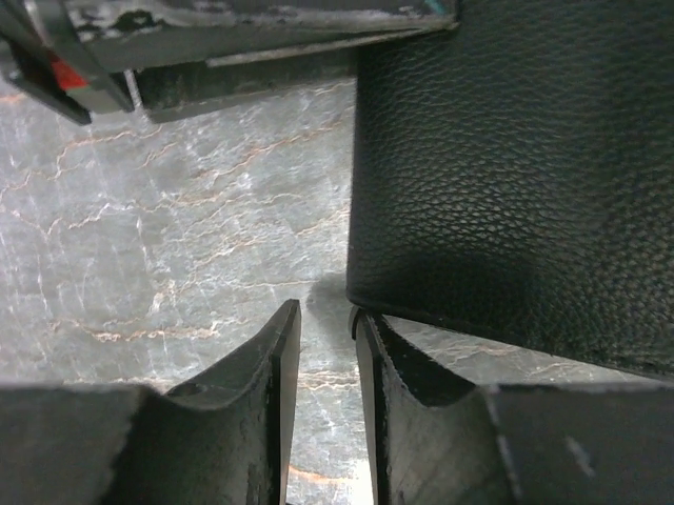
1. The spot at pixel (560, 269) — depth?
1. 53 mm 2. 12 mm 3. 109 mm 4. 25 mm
3
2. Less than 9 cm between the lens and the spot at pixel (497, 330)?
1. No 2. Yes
1
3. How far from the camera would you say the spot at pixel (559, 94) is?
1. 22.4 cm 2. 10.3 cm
2
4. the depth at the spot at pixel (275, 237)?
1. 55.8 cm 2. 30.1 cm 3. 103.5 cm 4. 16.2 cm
4
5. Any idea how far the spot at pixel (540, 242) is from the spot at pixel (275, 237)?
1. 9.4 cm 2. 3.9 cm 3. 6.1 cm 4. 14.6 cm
1
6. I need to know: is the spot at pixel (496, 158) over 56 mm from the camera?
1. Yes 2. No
1
